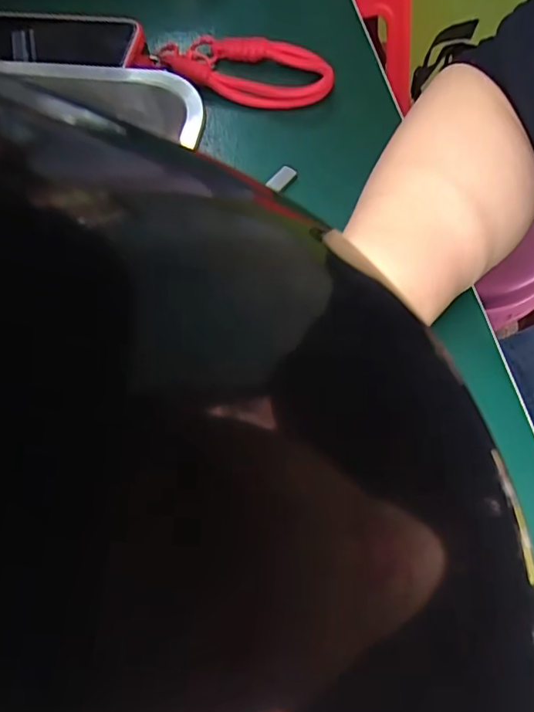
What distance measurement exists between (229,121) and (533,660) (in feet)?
1.17

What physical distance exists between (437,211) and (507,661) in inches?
7.88

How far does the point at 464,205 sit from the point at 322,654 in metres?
0.21

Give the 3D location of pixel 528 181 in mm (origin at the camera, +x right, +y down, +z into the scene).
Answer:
(123, -80, 233)

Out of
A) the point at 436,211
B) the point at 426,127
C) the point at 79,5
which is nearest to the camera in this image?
the point at 436,211

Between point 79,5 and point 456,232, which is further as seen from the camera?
point 79,5

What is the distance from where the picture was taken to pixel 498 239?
23.6 centimetres

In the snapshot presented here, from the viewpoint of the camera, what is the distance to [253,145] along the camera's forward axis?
35.0cm

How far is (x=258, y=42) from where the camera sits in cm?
36.8

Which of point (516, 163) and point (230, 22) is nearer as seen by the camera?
point (516, 163)

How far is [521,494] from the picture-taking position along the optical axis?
23.5cm

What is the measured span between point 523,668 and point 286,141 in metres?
0.33

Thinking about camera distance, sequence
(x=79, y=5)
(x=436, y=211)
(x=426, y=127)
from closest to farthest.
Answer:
1. (x=436, y=211)
2. (x=426, y=127)
3. (x=79, y=5)

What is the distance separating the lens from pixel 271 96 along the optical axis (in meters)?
0.35

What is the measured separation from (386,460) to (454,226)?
0.12 meters

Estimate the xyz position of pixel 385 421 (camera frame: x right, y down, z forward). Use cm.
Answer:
(6.5, 3.6, 26.6)

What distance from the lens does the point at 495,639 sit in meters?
0.21

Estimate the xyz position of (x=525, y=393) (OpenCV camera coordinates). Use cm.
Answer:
(20.9, 3.1, 39.0)

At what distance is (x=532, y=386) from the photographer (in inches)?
15.46

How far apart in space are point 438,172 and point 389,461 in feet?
0.47

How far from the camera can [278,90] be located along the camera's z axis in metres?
0.34

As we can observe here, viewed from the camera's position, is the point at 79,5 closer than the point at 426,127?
No

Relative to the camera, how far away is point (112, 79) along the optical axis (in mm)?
327
